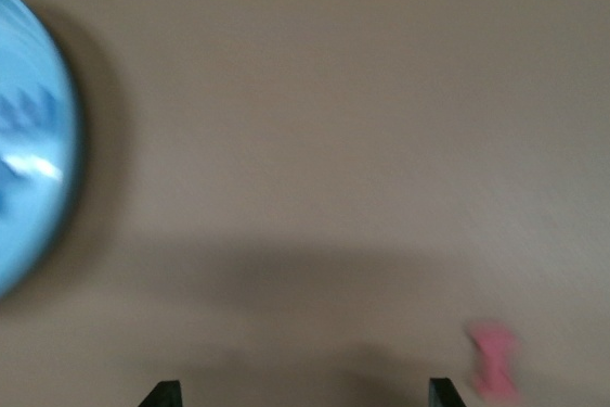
Please state the horizontal and vertical adjustment that aligns the gripper's axis with the blue plate seen at column 31, row 106. In cm, please. Number only. Positive means right and up.
=> -17.0, +12.5
The blue plate seen at column 31, row 106: how far in front of the fingers, along the direction the hand points? In cm, please. Number only.
=> 10.3
